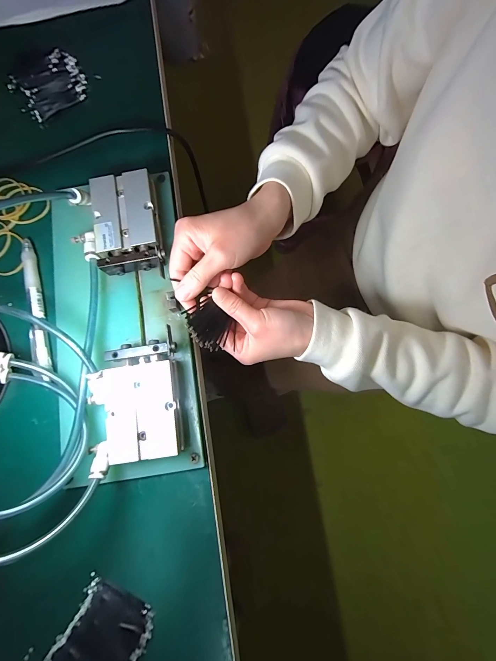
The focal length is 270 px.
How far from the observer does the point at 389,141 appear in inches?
12.23

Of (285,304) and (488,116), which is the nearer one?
(488,116)

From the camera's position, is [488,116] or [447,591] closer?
[488,116]

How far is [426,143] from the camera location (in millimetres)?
209

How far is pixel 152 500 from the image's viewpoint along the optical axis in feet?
0.765

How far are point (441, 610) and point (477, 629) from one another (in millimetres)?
98

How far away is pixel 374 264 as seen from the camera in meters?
0.346

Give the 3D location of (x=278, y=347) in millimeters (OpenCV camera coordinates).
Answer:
(28, 15, 243)

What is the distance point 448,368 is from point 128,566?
0.322 metres

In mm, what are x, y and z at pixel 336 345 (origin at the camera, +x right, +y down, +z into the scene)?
(80, 13, 241)

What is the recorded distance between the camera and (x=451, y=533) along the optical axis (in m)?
1.099

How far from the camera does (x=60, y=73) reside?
0.296 metres

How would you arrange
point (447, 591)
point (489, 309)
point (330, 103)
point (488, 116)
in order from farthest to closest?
1. point (447, 591)
2. point (330, 103)
3. point (489, 309)
4. point (488, 116)

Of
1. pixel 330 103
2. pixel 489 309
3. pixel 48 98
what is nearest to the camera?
pixel 489 309

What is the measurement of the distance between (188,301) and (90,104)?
0.867ft

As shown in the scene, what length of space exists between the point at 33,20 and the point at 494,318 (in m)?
0.585

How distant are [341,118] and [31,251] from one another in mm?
334

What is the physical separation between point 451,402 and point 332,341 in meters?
0.126

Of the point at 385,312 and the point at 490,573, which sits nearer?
the point at 385,312

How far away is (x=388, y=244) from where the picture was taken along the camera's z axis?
0.992ft

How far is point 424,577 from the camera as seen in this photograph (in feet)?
3.404

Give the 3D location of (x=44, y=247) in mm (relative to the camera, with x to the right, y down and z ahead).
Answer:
(-203, -83, 272)

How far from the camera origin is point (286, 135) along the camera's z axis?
26.0 centimetres
